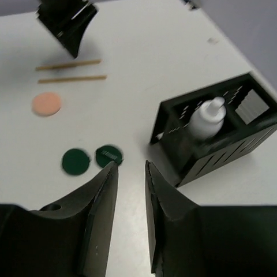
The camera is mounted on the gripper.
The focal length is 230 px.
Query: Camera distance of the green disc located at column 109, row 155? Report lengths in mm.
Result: Approx. 428 mm
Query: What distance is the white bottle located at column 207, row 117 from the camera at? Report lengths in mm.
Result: Approx. 307 mm
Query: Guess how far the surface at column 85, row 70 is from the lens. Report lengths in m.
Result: Approx. 0.547 m
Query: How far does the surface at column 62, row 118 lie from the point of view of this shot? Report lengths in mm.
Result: Approx. 471 mm
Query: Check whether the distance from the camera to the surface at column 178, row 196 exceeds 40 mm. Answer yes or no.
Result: Yes
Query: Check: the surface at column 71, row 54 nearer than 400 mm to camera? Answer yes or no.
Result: No
